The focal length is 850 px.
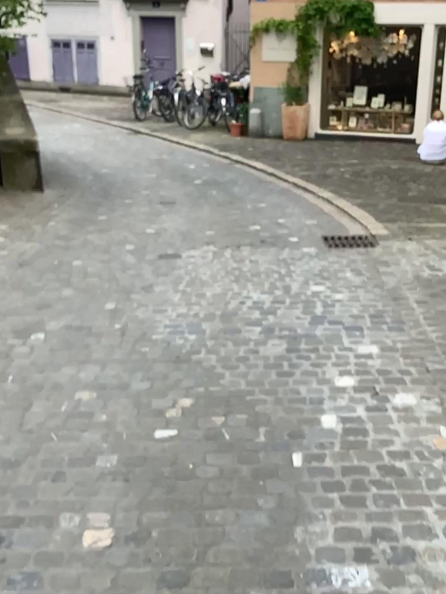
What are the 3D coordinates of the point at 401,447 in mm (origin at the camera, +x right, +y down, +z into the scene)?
(669, 565, 3219)

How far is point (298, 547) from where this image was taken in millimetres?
2623

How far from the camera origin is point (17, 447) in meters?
3.29

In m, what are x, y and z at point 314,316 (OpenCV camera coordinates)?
(0.50, 0.11, 4.70)

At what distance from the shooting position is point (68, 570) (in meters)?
2.53

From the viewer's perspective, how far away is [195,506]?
2.86 meters

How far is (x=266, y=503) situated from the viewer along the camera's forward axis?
2869 millimetres

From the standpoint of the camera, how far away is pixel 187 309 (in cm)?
485

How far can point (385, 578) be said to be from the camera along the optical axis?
8.06 ft

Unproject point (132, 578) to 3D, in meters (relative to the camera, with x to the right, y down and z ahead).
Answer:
(-0.26, 0.81, 2.48)

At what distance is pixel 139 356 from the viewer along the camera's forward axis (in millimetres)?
4185

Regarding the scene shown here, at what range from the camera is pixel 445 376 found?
12.7 feet
